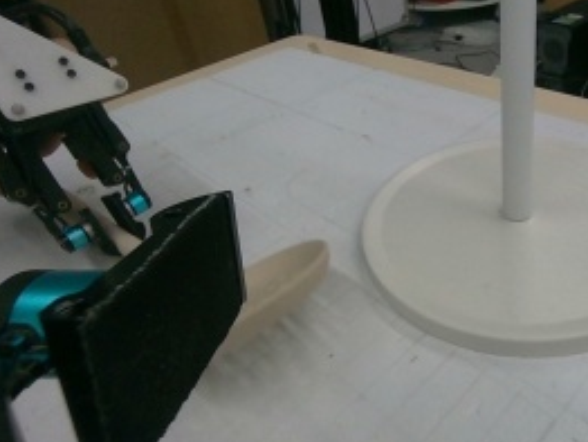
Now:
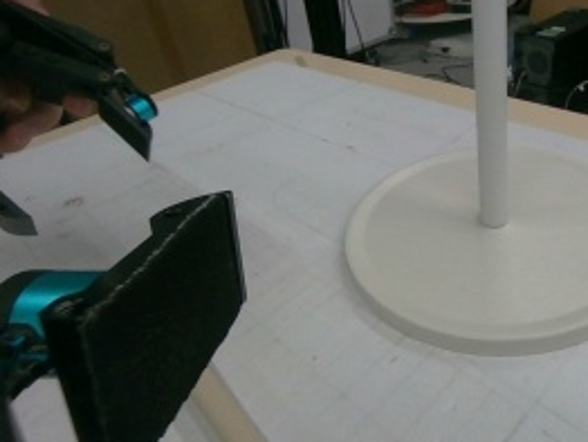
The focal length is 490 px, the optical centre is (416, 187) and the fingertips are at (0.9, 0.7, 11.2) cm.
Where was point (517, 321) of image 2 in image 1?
[543, 321]
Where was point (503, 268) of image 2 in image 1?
[528, 264]
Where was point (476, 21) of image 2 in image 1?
[504, 10]
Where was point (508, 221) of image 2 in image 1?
[532, 214]
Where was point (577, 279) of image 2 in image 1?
out of view
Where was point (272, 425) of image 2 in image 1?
[286, 426]
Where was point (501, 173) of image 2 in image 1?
[526, 165]
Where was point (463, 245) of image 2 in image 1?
[484, 239]
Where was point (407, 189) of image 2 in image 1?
[425, 180]
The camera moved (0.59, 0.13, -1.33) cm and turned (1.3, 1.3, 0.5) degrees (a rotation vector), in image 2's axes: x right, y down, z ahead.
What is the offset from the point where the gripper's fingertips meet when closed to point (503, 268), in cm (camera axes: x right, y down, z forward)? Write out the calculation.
In image 1: (528, 264)
Lens distortion: small
Without the rotation = (528, 264) rotated by (-1.3, -1.3, -0.5) degrees = (517, 274)
Parallax in x = 517 - 503 = 14 px
Pixels from centre = 517 - 416 = 101 px
Depth = (focal length * move right - pixels from centre * move ahead) / parallax = (490 * 0.59 - 101 * (-1.33)) / 14 = (289.1 - (-134.33)) / 14 = 423.43 / 14 = 30.2 cm
Right of the camera = (x - centre x) * depth / focal length = (503 - 416) * 30.2 / 490 = 5.4 cm
Down from the camera = (y - centre y) * depth / focal length = (268 - 187) * 30.2 / 490 = 5.0 cm
Offset = (right, down, depth) - fingertips = (5.4, 5.0, 30.2) - (0.9, 0.7, 11.2) = (4.5, 4.3, 19.0) cm
Would closing now pinch that exact spot? no
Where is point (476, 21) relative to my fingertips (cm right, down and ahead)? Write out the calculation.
In image 1: (504, 10)
Lens distortion: small
Without the rotation = (504, 10) rotated by (-1.3, -1.3, -0.5) degrees = (490, 22)
Parallax in x = 490 - 476 = 14 px
Pixels from centre = 490 - 416 = 74 px
Depth = (focal length * move right - pixels from centre * move ahead) / parallax = (490 * 0.59 - 74 * (-1.33)) / 14 = (289.1 - (-98.42)) / 14 = 387.52 / 14 = 27.7 cm
Right of the camera = (x - centre x) * depth / focal length = (476 - 416) * 27.7 / 490 = 3.4 cm
Down from the camera = (y - centre y) * depth / focal length = (21 - 187) * 27.7 / 490 = -9.4 cm
Offset = (right, down, depth) - fingertips = (3.4, -9.4, 27.7) - (0.9, 0.7, 11.2) = (2.5, -10.1, 16.5) cm
Would closing now pinch that exact spot? no
